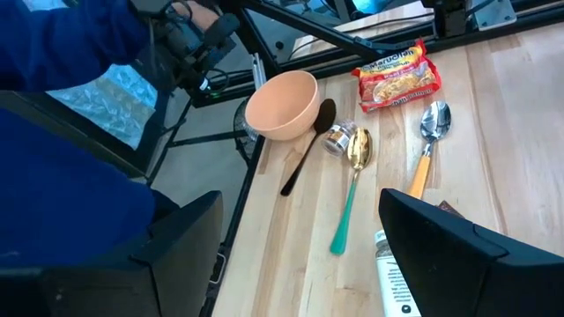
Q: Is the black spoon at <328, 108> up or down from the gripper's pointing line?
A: down
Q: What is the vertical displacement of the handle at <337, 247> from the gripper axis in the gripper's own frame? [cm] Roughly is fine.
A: down: 20
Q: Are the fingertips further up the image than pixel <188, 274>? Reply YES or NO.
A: YES.
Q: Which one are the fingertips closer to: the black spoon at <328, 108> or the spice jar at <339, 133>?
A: spice jar
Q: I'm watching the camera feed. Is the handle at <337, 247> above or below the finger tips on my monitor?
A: Below.
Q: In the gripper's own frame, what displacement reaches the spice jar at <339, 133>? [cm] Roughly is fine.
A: right: 8, down: 7, forward: 35
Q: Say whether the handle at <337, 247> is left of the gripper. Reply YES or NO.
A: NO.
